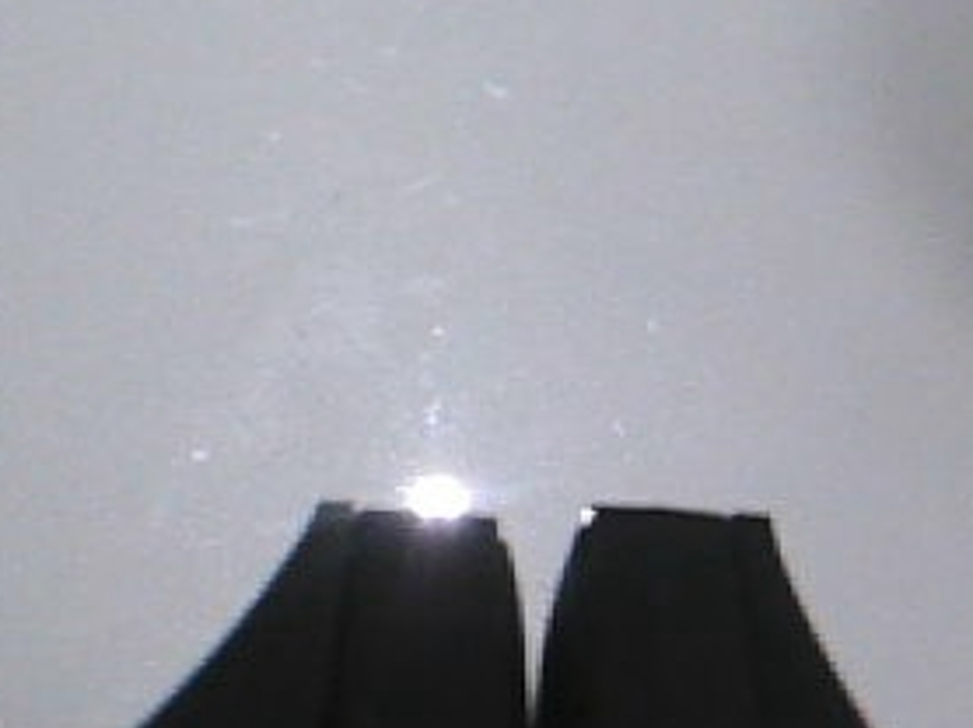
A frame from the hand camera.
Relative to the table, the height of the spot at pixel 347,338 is 0.0 inches.
